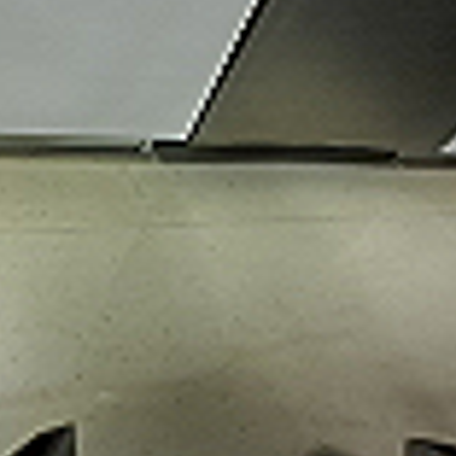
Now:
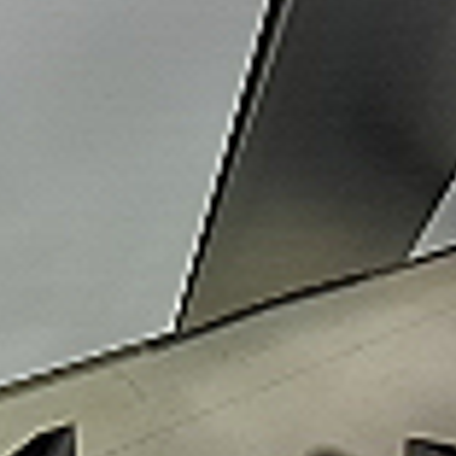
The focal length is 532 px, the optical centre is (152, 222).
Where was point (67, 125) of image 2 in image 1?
out of view
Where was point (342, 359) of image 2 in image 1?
[340, 222]
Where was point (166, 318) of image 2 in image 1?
[180, 125]
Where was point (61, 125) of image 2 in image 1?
out of view
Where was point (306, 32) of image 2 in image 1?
out of view
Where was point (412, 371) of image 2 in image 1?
[403, 250]
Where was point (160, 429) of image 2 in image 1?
[149, 224]
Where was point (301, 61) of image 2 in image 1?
out of view
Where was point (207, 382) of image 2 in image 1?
[205, 202]
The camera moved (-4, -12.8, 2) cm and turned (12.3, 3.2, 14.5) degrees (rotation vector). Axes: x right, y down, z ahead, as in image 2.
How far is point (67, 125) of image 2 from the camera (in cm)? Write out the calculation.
Match in image 1: out of view, so can't triangulate
Depth by eye ≈ 54.3 cm
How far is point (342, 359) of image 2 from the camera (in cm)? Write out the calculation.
Match in image 1: (340, 222)
Lens distortion: small
With the camera's turn undone = (340, 222) rotated by (-12.3, -3.2, -14.5) degrees = (318, 292)
Shift in y = 292 - 359 = -67 px
Pixels from centre = 292 - 222 = 70 px
Depth = (focal length × move down - pixels from centre × move ahead) / shift = (532 × (-12.8) - 70 × 2) / (-67) = (-6809.6 - 140) / (-67) = -6949.6 / (-67) = 103.7 cm
